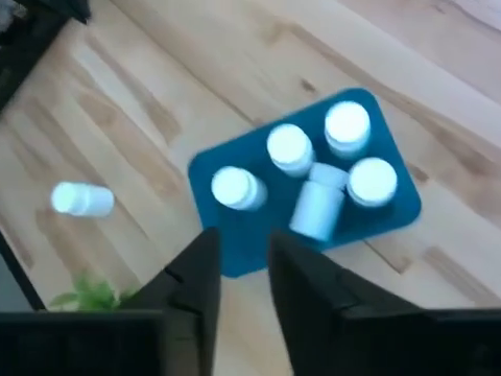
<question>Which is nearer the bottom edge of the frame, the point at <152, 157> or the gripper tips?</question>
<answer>the gripper tips</answer>
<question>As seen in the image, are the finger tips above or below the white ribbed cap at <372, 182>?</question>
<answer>below</answer>
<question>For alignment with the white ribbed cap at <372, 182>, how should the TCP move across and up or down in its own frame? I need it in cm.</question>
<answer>11.3 centimeters right / 3.8 centimeters down</answer>
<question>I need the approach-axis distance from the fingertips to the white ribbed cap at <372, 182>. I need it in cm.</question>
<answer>16.2 centimeters</answer>
